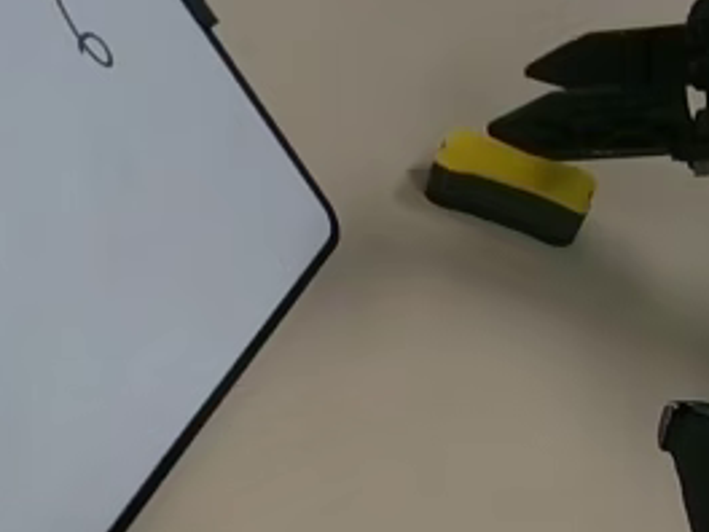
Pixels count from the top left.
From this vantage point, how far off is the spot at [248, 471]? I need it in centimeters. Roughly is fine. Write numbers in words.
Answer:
thirty-four centimetres
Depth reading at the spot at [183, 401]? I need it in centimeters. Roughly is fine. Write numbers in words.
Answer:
thirty-five centimetres
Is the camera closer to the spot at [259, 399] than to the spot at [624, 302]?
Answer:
yes
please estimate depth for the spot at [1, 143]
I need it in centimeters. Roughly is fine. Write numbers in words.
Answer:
thirty-three centimetres
